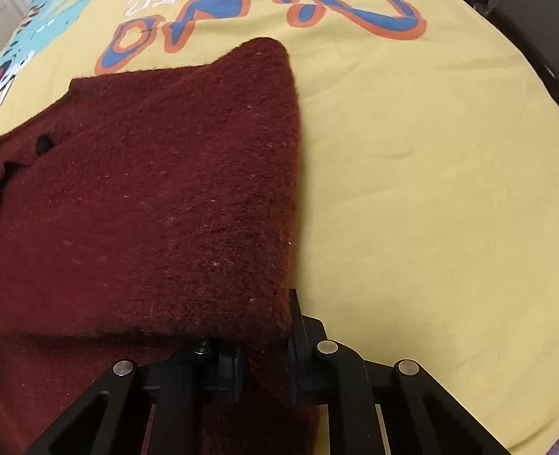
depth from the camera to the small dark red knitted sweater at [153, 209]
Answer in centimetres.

12.2 cm.

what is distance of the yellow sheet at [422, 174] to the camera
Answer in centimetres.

13.9 cm.

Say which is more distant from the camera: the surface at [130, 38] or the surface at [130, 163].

The surface at [130, 38].

